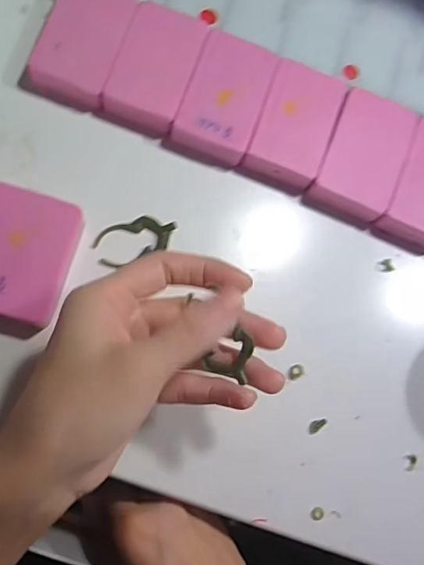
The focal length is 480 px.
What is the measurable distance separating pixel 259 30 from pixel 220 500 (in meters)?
0.282

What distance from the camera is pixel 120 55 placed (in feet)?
0.916

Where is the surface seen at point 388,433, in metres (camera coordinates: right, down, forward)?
(0.101, 0.089, 0.278)

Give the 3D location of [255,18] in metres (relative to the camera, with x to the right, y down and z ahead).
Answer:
(0.026, -0.164, 0.310)

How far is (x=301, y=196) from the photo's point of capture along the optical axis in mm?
299

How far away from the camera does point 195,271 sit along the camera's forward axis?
0.716 feet

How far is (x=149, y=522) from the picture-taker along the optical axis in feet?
0.815

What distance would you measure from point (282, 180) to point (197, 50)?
0.091m

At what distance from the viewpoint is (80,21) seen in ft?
0.916

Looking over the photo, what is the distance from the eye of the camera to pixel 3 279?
242 mm

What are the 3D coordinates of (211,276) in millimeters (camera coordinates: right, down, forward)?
(-1, -1, 217)

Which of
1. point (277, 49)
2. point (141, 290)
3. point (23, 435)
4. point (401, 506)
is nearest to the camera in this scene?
point (23, 435)

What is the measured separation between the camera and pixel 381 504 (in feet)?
0.882

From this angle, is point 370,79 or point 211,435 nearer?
point 211,435

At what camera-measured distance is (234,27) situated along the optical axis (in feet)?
1.010

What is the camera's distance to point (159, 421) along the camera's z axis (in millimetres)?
254

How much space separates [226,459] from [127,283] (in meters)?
0.119

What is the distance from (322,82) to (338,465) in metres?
0.224

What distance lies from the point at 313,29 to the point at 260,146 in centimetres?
9.6

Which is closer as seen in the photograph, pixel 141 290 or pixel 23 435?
pixel 23 435

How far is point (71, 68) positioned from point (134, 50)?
0.038 m

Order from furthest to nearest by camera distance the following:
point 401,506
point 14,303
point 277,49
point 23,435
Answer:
point 277,49 → point 401,506 → point 14,303 → point 23,435

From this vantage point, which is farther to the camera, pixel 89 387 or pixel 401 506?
pixel 401 506
